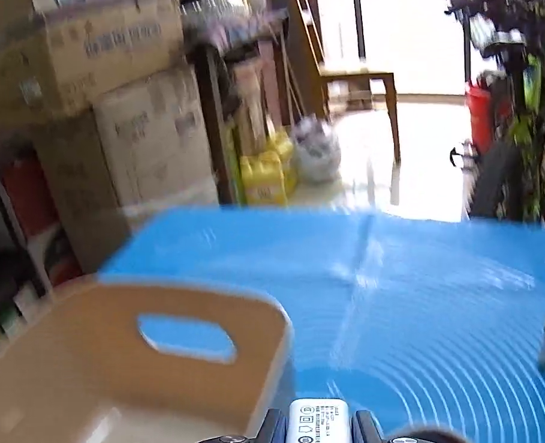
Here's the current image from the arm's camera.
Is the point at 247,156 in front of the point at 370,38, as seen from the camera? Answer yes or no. yes
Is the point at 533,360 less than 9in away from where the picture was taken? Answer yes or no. no
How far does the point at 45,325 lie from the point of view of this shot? 11.4in
